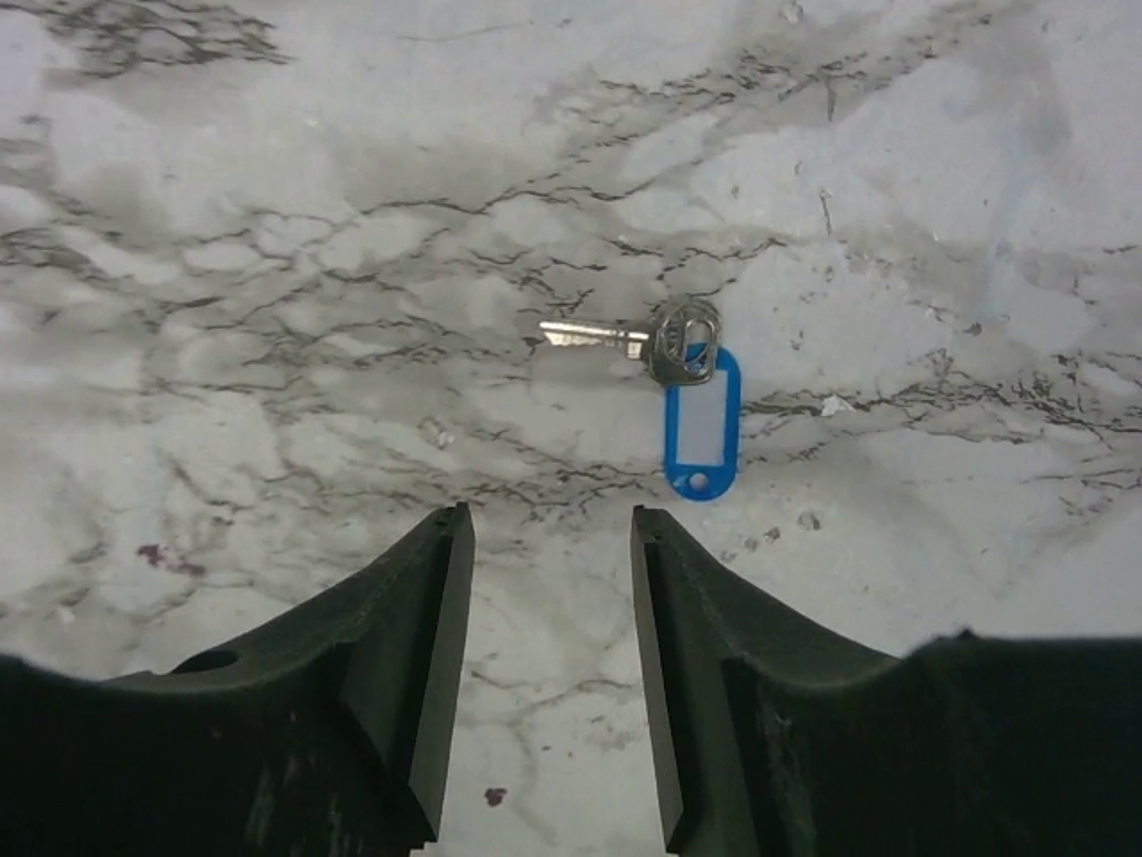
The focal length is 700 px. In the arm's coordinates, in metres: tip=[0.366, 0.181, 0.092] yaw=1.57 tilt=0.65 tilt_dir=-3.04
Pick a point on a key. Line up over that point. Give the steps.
Key: at (675, 343)
Going straight down, the gripper lands at: (578, 443)
Gap right in the image ≈ 0.030 m
Gap up in the image ≈ 0.032 m
Image right, in the arm's axes = (cos(yaw), sin(yaw)) = (cos(1.57), sin(1.57)) = (0.001, 1.000)
Image up, in the arm's axes = (-sin(yaw), cos(yaw)) = (-1.000, 0.001)
Move = gap right × image right + gap up × image up = 0.030 × (0.001, 1.000) + 0.032 × (-1.000, 0.001) = (-0.032, 0.030) m
Goal = tip + move = (0.366, 0.181) + (-0.032, 0.030) = (0.334, 0.211) m
Distance to move = √((-0.032)² + 0.030²) = 0.044 m
Lined up to begin with (within 0.02 m)? 0.044 ≥ 0.02, so no
